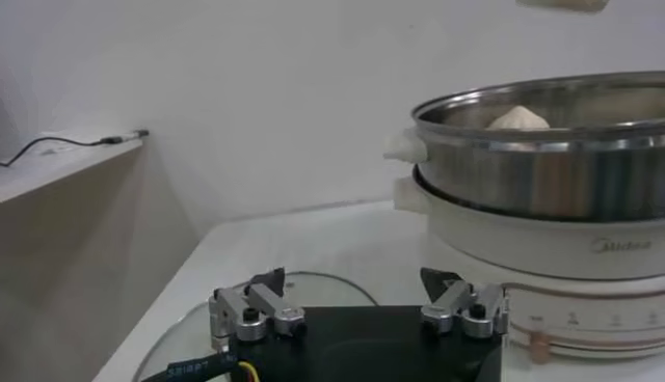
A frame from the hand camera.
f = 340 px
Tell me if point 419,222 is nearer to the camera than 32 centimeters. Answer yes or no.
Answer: No.
